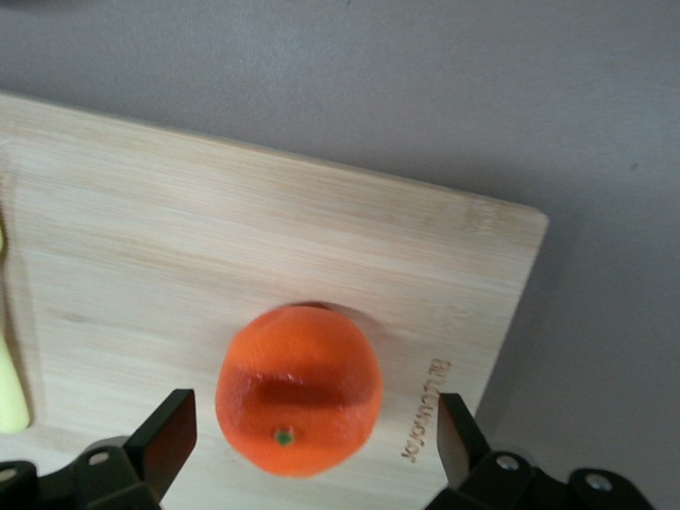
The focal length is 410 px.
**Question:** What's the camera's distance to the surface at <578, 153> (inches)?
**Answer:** Somewhere near 7.6 inches.

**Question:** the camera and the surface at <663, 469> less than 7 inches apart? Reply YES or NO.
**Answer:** NO

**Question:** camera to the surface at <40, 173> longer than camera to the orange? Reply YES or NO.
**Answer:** YES

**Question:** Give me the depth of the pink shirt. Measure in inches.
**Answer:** I don't see any pink shirt in this image.

